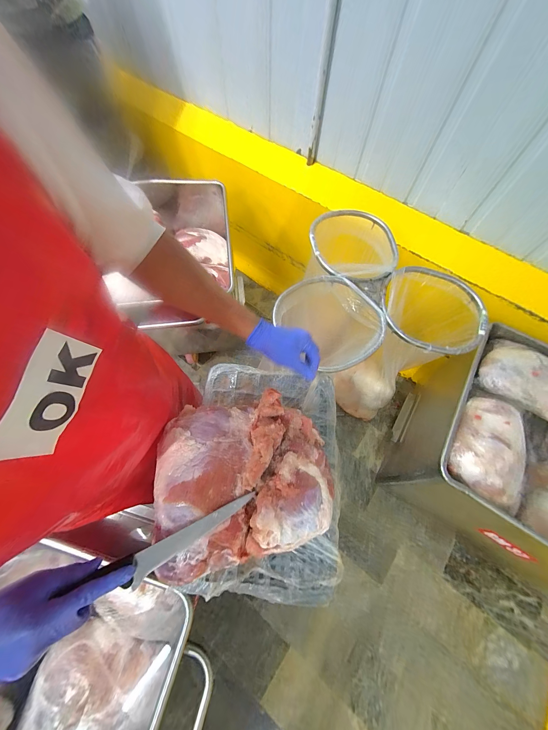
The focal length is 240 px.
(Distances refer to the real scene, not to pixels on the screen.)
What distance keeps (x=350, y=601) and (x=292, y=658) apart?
0.309 meters

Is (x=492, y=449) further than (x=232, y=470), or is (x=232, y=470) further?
(x=492, y=449)

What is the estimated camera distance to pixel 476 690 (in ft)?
3.030

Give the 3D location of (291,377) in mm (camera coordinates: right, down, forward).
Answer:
(49, 35, 670)

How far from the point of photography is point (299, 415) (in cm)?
50.8

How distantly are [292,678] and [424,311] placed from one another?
59.35 inches

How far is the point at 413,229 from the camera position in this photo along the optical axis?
1024 millimetres

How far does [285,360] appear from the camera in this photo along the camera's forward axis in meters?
0.441

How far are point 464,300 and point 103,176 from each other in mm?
999

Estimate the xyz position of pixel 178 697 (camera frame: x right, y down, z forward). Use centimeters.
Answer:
(-35.9, 125.9, 91.0)

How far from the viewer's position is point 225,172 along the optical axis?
1.367m

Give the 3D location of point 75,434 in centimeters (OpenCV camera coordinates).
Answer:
(-18.2, 6.3, 22.0)

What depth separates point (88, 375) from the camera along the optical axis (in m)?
0.218

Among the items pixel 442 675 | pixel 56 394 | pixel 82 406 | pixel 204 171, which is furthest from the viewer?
pixel 204 171

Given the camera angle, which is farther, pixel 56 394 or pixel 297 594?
pixel 297 594

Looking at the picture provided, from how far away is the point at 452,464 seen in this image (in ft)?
2.167

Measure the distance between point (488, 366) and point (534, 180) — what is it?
59.9cm

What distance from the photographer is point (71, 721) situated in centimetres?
54.3

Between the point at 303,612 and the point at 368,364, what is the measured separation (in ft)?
3.644

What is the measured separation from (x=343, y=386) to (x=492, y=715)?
132.2cm

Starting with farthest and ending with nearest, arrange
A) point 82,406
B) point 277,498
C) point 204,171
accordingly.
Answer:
point 204,171 > point 277,498 > point 82,406

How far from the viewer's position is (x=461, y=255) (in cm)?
97.9

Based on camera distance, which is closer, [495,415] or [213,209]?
[495,415]
